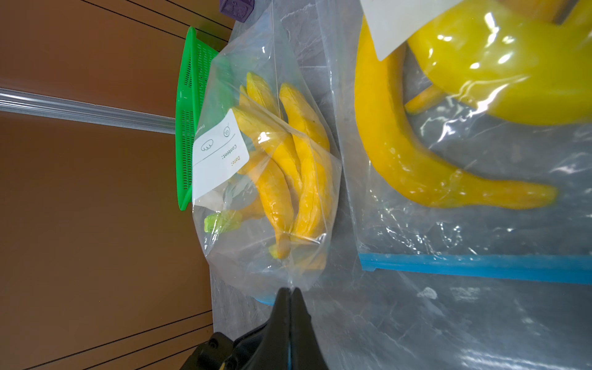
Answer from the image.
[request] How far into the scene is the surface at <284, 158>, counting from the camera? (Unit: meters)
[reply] 0.204 m.
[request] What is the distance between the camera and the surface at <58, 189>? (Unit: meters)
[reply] That's 0.556 m.
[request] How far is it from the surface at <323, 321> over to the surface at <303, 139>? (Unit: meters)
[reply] That's roughly 0.193 m.
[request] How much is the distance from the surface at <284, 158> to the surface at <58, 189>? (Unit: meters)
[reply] Roughly 0.710 m.
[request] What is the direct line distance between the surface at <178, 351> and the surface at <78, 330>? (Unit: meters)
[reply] Close to 0.236 m.
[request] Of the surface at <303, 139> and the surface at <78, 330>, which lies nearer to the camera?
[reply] The surface at <303, 139> is closer to the camera.
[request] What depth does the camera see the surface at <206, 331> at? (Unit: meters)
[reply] 0.626 m or so.
